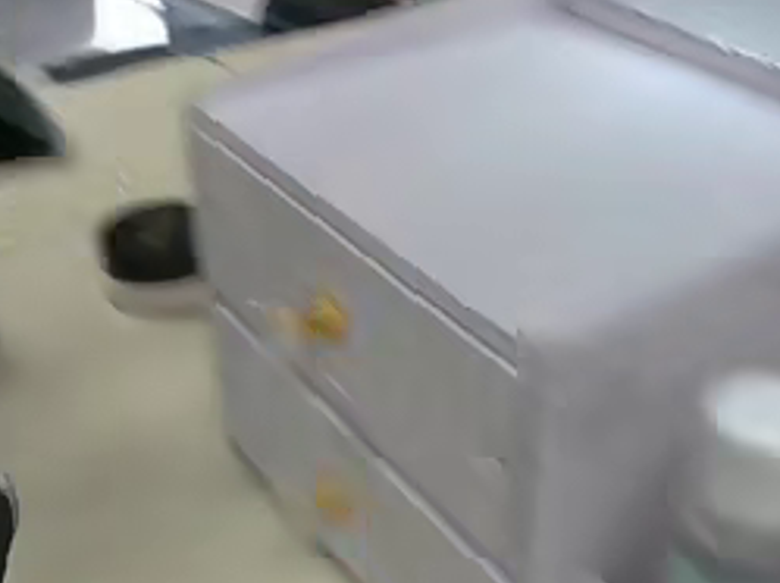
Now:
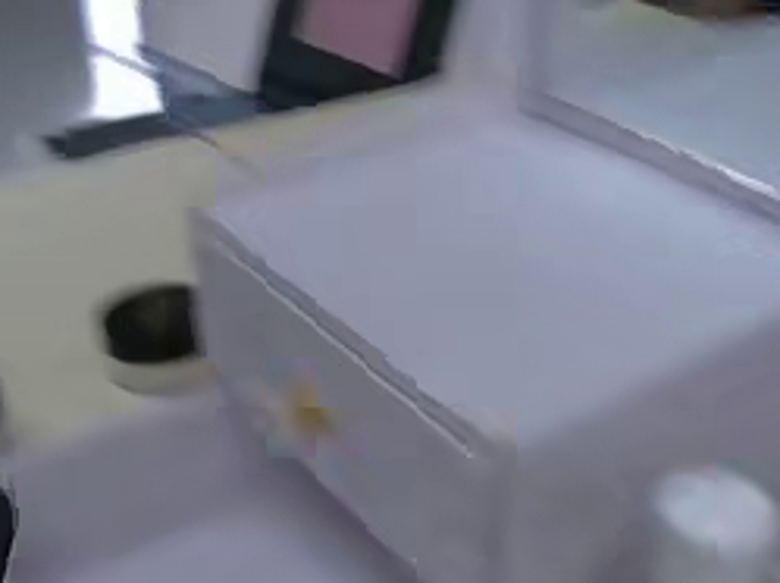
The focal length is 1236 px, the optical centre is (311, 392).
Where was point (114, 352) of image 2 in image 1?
[112, 271]
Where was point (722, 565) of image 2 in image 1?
[777, 478]
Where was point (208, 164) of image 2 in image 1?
[213, 78]
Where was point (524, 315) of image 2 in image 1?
[557, 212]
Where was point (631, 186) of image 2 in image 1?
[670, 83]
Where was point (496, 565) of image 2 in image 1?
[525, 482]
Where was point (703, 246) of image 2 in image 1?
[751, 143]
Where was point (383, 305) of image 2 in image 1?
[403, 202]
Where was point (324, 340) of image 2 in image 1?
[338, 241]
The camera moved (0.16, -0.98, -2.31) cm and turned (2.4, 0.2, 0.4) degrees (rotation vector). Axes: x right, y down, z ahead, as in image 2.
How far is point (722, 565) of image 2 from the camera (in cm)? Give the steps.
Same point in image 1: (777, 478)
Lens distortion: small
Corrected for the turn = (777, 478) rotated by (-2.4, -0.2, -0.4) degrees = (775, 527)
Parallax in x = 775 - 722 = 53 px
Pixels from centre = 775 - 311 = 464 px
Depth = (focal length * move right - pixels from centre * move ahead) / parallax = (1236 * 0.16 - 464 * (-2.31)) / 53 = (197.76 - (-1071.84)) / 53 = 1269.6 / 53 = 24.0 cm
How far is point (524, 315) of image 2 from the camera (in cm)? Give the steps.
Same point in image 1: (557, 212)
Lens distortion: small
Corrected for the turn = (557, 212) rotated by (-2.4, -0.2, -0.4) degrees = (550, 263)
Parallax in y = 263 - 315 = -52 px
Pixels from centre = 263 - 392 = -129 px
Depth = (focal length * move down - pixels from centre * move ahead) / parallax = (1236 * (-0.98) - (-129) * (-2.31)) / (-52) = (-1211.28 - 297.99) / (-52) = -1509.27 / (-52) = 29.0 cm
